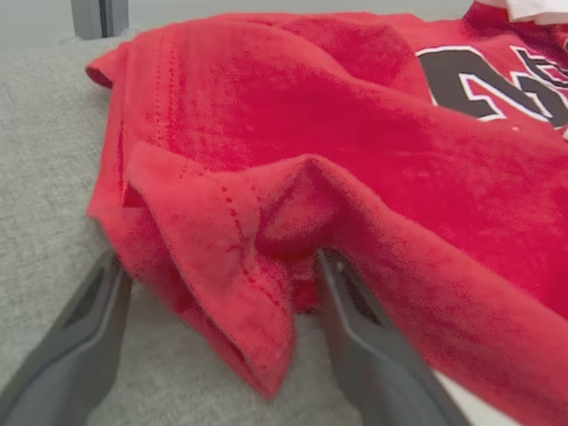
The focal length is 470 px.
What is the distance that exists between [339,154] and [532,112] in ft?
0.365

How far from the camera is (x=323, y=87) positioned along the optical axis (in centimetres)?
14.1

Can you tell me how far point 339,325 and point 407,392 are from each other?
18mm

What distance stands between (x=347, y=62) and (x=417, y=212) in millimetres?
69

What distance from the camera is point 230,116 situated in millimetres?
148

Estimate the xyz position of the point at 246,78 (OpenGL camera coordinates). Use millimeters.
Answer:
(-12, 42, -148)

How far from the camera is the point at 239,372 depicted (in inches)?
4.08

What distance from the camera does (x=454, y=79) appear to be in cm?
20.6

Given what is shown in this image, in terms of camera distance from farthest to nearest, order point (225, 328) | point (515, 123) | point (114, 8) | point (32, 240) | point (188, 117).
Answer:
point (114, 8) > point (515, 123) > point (188, 117) > point (32, 240) > point (225, 328)

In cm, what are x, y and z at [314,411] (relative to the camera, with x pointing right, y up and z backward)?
(0.7, -4.3, -10.2)

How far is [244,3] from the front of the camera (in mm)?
579

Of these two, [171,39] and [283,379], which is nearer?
[283,379]

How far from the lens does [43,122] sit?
168 millimetres

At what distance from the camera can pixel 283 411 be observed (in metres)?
0.100

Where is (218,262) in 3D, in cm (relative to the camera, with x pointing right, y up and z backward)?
(-1.3, -1.0, -9.4)

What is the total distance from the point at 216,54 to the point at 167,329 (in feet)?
0.299

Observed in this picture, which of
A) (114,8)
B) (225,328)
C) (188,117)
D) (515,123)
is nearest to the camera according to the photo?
(225,328)

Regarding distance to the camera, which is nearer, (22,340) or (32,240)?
(22,340)

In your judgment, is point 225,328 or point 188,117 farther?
point 188,117

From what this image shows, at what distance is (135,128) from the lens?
5.68 inches

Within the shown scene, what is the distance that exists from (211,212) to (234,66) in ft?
0.244

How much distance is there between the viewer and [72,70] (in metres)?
0.203
